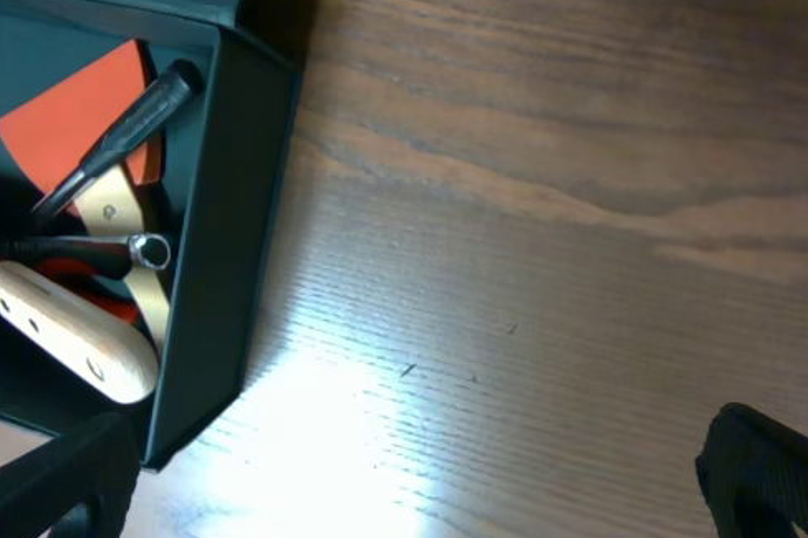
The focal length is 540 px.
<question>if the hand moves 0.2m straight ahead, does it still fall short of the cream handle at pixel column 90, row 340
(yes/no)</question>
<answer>No</answer>
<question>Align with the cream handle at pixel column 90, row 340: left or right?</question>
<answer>Should be left.</answer>
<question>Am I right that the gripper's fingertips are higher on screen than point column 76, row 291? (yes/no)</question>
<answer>No.</answer>
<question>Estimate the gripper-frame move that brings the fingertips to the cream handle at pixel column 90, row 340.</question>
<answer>Move the gripper 0.120m to the left, 0.048m down and 0.110m forward.</answer>
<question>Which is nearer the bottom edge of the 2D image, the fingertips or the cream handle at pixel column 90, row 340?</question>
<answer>The fingertips are nearer the bottom of the 2D image than the cream handle at pixel column 90, row 340.</answer>
